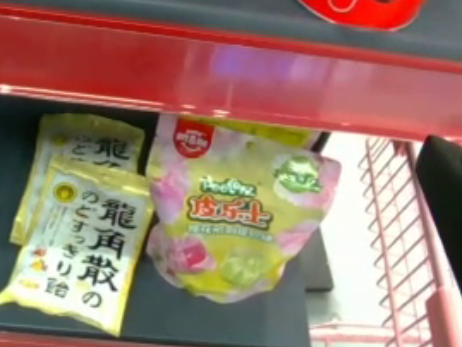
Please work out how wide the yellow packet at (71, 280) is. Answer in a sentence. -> The width across the yellow packet at (71, 280) works out to 4.6 in.
